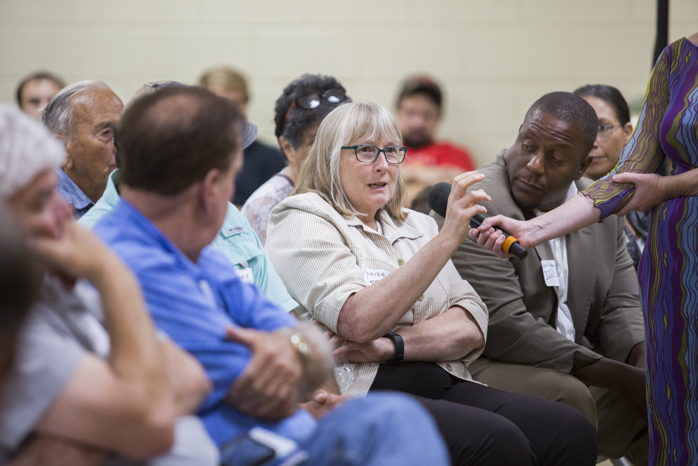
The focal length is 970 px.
### Give the depth of the handheld microphone near 476,220 relative to the camera. No need to be exact.
1.9 m

### How far away from the viewer does the black-framed eyeglasses near 375,151 sit? No need to be exact.
2.0 m

### Can you tell how far point 507,310 is from the camera? No need to be exact.
2.1 m

### Is it point 690,133 or the sunglasses on head that's farther from the camera?
the sunglasses on head

